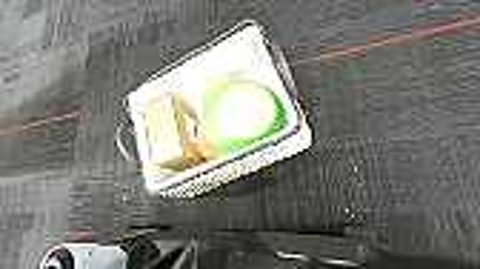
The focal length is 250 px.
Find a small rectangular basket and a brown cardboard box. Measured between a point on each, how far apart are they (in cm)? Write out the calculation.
Small rectangular basket: pixel (241, 52), depth ≈ 63.0 cm
Brown cardboard box: pixel (170, 115), depth ≈ 61.8 cm
Gap in the image plane ≈ 23.9 cm
Depth gap = 63.0 − 61.8 = 1.2 cm
Distance = √(gap in the image plane² + depth gap²) = √(23.9² + 1.2²) = 23.9 cm
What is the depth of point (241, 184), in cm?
66.9
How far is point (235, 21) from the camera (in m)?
0.800
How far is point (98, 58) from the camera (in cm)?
102.9
